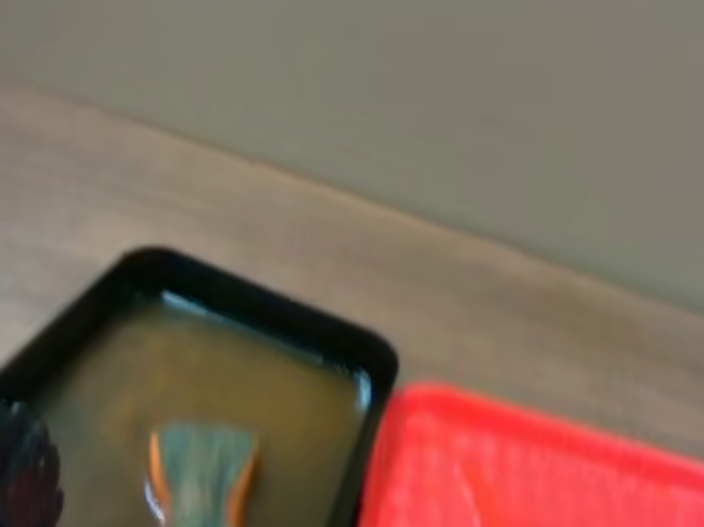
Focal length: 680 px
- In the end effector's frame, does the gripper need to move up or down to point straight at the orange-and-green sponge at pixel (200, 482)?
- down
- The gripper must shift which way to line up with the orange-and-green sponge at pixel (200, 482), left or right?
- left
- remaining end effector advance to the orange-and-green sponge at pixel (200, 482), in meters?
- about 0.157 meters
